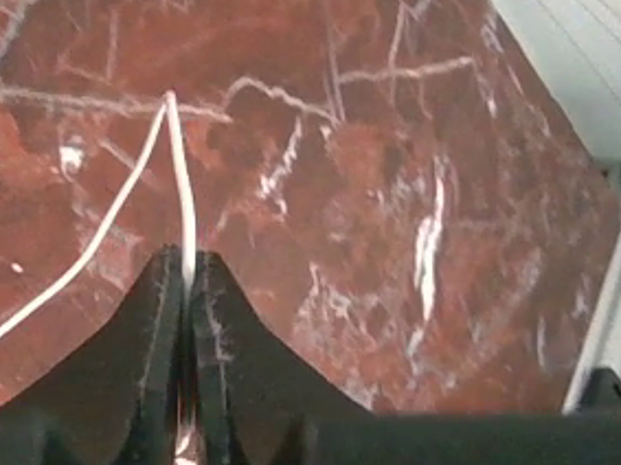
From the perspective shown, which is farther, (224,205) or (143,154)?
(224,205)

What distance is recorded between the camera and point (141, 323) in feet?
0.35

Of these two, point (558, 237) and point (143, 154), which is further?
point (558, 237)

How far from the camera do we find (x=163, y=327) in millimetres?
106

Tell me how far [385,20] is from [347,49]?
0.148ft

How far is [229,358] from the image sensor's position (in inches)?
3.79

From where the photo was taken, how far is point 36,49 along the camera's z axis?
0.33 metres

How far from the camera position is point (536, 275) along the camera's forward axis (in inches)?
22.00

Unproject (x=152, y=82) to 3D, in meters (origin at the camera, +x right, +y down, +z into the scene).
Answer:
(-0.070, -0.066, 0.369)

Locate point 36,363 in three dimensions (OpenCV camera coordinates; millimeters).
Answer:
(-99, 47, 304)

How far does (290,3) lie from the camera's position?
0.45m

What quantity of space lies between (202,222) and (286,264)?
51 mm

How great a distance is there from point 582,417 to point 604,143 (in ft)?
2.27

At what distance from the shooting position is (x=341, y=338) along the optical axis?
0.42m

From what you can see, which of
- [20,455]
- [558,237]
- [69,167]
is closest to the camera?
[20,455]

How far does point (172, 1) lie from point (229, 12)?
3.5 cm

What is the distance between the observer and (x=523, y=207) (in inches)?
22.31

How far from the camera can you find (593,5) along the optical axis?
2.114 feet

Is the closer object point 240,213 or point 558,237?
point 240,213

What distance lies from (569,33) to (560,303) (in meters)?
0.22

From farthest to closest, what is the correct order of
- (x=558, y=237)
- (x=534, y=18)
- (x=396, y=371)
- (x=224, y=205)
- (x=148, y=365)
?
1. (x=534, y=18)
2. (x=558, y=237)
3. (x=396, y=371)
4. (x=224, y=205)
5. (x=148, y=365)

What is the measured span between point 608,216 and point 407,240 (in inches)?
9.34

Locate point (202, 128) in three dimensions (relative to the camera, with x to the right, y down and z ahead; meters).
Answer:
(-0.049, -0.047, 0.385)
